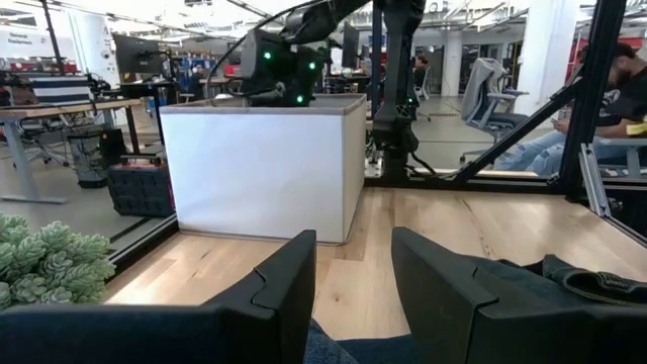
Prompt: How far does the hand need to go straight ahead to be even with the white box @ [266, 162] (cm)?
Response: approximately 36.9 centimeters

Prompt: The white box, left of the hand or right of it?
Response: left

